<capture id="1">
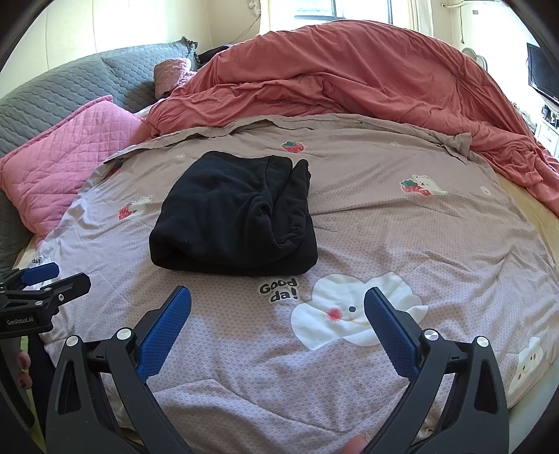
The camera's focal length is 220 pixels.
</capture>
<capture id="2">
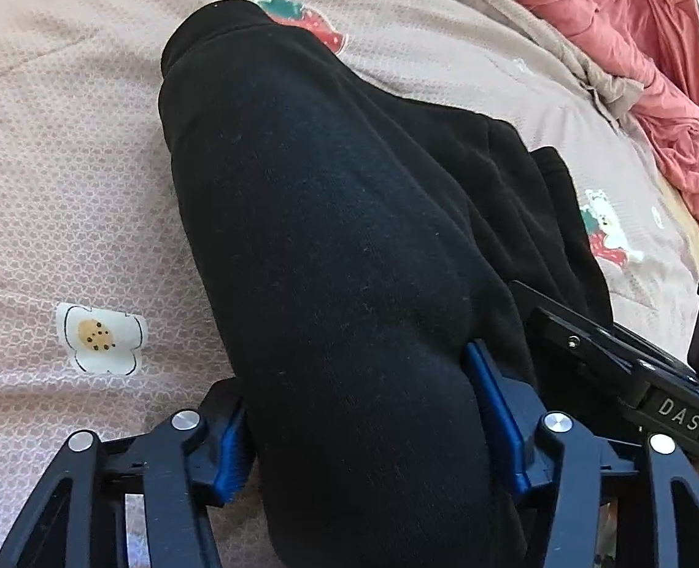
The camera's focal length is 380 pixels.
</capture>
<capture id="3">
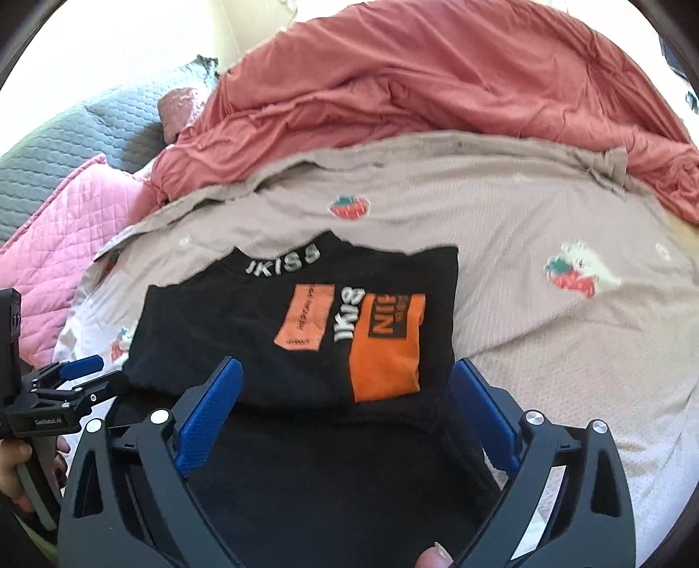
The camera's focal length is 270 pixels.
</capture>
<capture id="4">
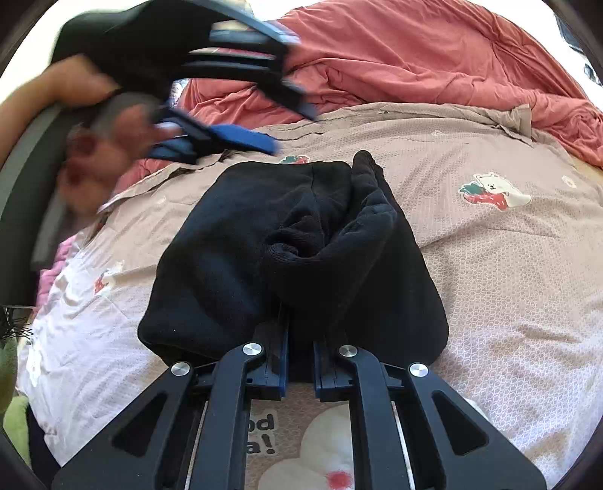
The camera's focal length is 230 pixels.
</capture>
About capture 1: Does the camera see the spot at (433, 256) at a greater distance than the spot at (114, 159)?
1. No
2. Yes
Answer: 1.
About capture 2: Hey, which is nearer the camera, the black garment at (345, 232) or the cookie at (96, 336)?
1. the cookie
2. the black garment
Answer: 2.
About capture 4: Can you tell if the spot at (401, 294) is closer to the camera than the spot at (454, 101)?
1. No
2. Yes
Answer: 2.
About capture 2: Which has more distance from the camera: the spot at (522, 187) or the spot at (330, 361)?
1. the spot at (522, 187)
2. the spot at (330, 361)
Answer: 1.
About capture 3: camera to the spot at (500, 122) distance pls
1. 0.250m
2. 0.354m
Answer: 2.
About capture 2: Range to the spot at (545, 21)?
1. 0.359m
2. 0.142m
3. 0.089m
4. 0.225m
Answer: 1.
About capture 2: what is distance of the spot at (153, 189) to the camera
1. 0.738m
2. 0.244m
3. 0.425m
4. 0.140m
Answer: 4.
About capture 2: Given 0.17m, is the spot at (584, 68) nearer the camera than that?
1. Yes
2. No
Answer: 2.
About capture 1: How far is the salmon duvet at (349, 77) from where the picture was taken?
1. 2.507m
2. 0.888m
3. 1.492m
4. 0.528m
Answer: 4.
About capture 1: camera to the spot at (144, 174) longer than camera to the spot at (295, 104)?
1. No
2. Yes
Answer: 1.
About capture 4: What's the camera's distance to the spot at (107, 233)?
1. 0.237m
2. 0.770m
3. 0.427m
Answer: 3.
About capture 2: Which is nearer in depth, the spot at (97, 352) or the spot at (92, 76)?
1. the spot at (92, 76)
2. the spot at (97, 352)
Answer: 2.
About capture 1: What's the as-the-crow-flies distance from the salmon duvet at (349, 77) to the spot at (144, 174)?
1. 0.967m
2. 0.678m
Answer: 2.
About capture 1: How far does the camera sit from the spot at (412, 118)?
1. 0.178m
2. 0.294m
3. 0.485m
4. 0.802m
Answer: 3.
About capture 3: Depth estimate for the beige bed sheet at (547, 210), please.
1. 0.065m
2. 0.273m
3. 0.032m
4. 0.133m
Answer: 2.
